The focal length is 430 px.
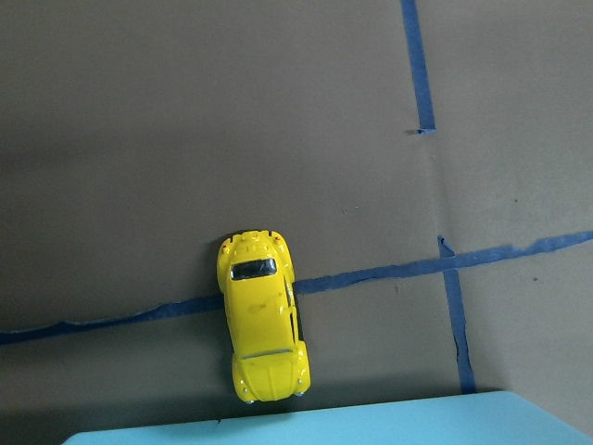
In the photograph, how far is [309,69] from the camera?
0.28 meters

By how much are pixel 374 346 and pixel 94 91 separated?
24.7cm

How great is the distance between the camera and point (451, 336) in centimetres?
28.6

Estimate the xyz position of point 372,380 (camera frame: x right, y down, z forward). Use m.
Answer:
(0.051, 0.106, 0.285)

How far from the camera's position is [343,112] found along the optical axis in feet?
0.92

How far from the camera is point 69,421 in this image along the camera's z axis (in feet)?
0.91

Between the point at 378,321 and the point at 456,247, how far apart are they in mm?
72

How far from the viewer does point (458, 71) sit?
0.28m

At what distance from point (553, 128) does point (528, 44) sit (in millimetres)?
59

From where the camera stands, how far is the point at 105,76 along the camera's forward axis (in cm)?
27.4

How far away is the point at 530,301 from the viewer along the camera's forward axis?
29.0cm

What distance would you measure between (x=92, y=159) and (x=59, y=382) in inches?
5.73

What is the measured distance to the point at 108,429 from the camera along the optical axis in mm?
278

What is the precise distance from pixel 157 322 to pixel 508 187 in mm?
250

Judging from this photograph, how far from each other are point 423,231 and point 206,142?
0.15 m

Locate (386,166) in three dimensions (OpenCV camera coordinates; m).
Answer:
(0.060, -0.036, 0.283)

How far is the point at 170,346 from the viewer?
27.9 centimetres

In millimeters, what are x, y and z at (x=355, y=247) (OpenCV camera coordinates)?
(39, 18, 283)
